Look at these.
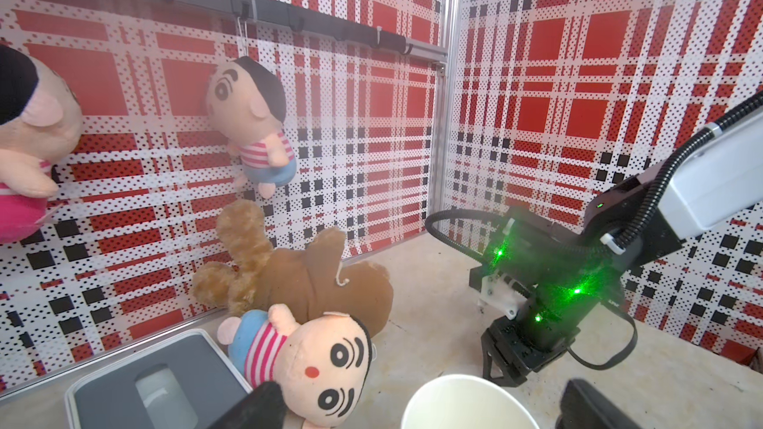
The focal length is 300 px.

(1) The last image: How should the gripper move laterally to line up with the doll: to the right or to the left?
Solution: left
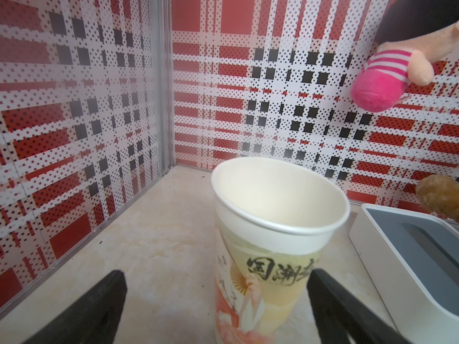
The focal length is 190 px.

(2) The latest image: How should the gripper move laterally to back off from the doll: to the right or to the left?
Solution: left
